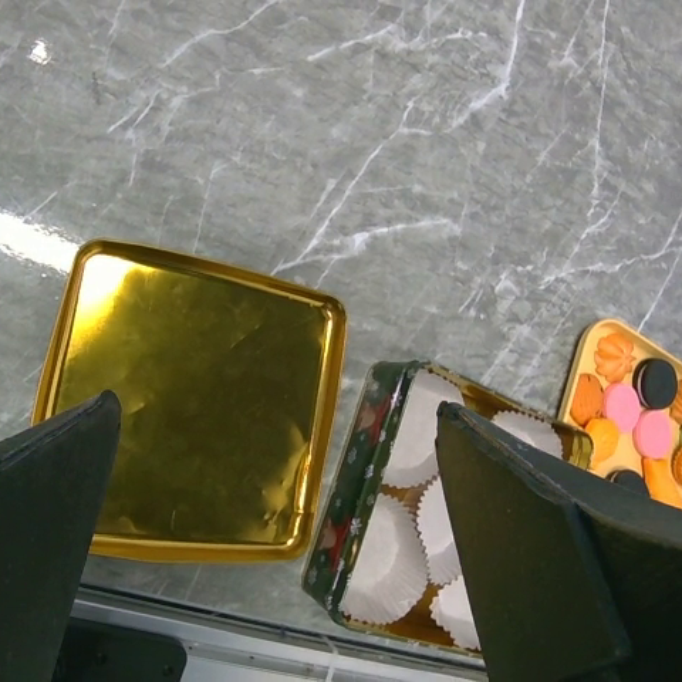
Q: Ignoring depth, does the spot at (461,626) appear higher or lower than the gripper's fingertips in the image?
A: lower
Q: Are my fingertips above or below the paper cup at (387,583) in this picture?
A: above
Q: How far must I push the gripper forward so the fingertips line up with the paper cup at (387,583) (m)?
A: approx. 0.034 meters
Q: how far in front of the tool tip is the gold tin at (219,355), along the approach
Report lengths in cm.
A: approx. 13.7 centimeters
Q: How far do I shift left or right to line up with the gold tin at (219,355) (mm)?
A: left: 45 millimeters
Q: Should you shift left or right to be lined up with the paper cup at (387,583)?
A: right
